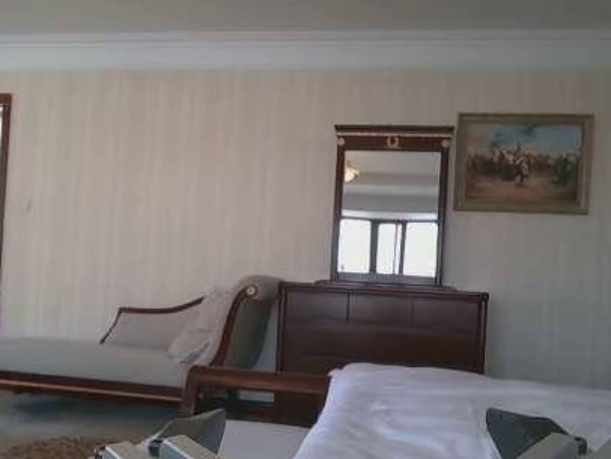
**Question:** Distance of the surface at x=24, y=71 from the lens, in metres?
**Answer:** 4.265

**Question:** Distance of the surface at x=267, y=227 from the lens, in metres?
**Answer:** 3.849

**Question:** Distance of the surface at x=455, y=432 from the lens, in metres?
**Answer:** 0.968

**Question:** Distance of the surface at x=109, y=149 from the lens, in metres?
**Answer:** 4.095

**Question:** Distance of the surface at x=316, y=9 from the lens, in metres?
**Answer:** 3.570

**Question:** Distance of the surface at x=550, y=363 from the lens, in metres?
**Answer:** 3.450

